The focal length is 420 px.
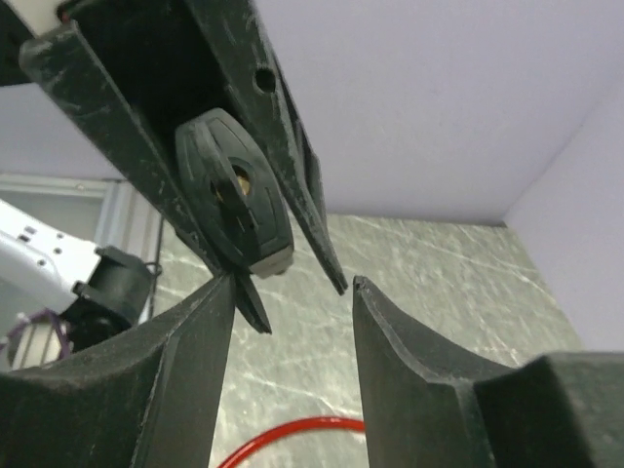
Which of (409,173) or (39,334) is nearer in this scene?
(39,334)

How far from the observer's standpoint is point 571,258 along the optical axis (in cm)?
76.5

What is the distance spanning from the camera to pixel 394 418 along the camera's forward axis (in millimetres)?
75

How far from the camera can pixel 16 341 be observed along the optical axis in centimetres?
49.1

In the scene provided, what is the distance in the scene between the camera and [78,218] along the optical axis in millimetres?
640

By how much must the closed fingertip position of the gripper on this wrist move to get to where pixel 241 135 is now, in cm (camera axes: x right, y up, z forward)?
(-1.8, 5.3, 0.1)

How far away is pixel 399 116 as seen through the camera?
689 mm

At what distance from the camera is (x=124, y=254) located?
445mm

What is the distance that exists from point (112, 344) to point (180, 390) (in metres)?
0.017

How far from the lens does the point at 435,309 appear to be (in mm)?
699

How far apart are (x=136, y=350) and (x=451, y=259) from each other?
0.770m

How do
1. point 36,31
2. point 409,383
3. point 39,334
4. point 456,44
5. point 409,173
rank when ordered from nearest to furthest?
point 409,383 → point 36,31 → point 39,334 → point 456,44 → point 409,173

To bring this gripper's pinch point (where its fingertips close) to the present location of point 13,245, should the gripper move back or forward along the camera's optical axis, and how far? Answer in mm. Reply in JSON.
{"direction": "forward", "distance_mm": 224}

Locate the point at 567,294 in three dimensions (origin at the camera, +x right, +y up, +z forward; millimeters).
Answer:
(465, -111, 768)

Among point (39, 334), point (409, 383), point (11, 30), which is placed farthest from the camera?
point (39, 334)

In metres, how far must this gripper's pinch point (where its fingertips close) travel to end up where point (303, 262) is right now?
0.546

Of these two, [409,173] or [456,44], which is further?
[409,173]

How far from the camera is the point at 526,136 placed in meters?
0.763

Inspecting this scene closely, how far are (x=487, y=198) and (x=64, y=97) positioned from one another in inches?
33.67

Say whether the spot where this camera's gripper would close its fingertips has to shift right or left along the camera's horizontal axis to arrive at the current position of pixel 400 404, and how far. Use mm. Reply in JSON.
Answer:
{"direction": "right", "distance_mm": 22}

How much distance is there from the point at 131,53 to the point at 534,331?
2.508 ft

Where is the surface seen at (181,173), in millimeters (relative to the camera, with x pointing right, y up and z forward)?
(-46, 22, 150)

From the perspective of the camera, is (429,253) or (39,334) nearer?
(39,334)

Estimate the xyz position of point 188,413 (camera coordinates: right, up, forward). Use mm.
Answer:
(-27, -39, 92)

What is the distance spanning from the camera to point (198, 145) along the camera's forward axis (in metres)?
0.148

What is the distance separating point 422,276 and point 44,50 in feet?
2.249

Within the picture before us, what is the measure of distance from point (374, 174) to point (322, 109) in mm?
172
